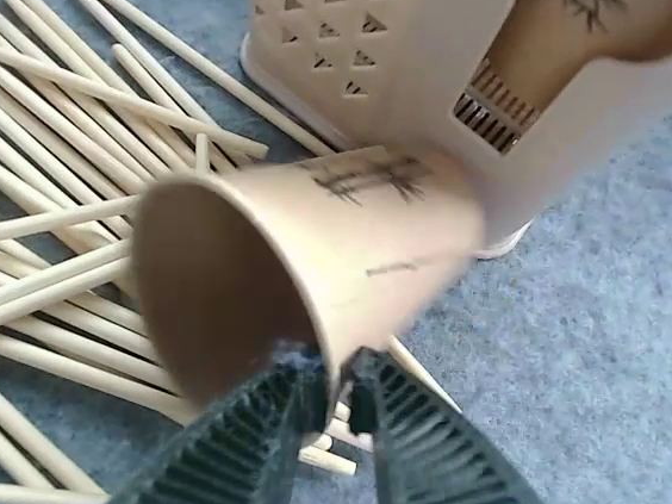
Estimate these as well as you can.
Question: Find the distance between the spot at (302, 390) and the spot at (205, 476). (Unit: cm)
Answer: 2.9 cm.

Question: I need to know if the spot at (205, 476) is closer than 20 cm to the camera.
Answer: Yes.

Question: Can you tell me which is farther away, the spot at (254, 400) or the spot at (406, 131)?
Answer: The spot at (406, 131).

Question: Can you tell how far the spot at (461, 75) is from the camera? (Unit: cm)
Answer: 15.8 cm.

Question: What distance separates the spot at (174, 503) from the camera? (Unit: cm)
Answer: 8.1 cm.

